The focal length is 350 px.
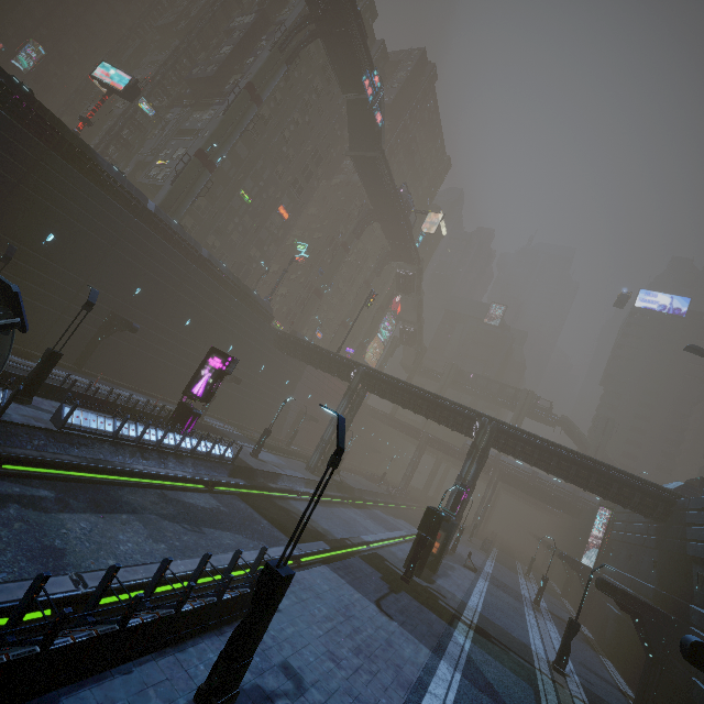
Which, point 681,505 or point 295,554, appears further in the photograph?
point 681,505

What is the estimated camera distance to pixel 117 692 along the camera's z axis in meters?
5.73

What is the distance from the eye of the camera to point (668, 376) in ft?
253

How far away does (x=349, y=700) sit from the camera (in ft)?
27.0

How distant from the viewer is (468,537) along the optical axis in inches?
2092

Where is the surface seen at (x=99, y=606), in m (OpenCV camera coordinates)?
(-5.96, 6.01, 8.30)

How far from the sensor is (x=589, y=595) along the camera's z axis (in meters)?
33.3

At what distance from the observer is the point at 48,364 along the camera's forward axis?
15156 mm

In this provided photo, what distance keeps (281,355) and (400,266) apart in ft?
115

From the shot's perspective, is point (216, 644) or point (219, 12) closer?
point (216, 644)

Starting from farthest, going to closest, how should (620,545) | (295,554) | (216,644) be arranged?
(620,545), (295,554), (216,644)

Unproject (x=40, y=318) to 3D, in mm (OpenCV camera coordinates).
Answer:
(-21664, -2331, 24453)

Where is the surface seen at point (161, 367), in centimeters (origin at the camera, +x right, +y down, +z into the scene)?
(-1772, 148, 3269)

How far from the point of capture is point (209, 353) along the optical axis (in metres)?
22.4

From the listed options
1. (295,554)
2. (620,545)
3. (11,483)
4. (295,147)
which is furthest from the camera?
(295,147)

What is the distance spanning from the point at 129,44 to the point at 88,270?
199ft

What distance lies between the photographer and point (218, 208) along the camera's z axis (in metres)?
43.6

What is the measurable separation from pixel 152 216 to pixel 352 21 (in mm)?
28826

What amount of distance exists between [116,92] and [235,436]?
3365 centimetres

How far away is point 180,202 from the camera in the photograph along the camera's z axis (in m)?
33.7

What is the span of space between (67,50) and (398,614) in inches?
3727

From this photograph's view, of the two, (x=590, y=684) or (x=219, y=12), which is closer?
(x=590, y=684)

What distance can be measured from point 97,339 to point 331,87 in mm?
49238
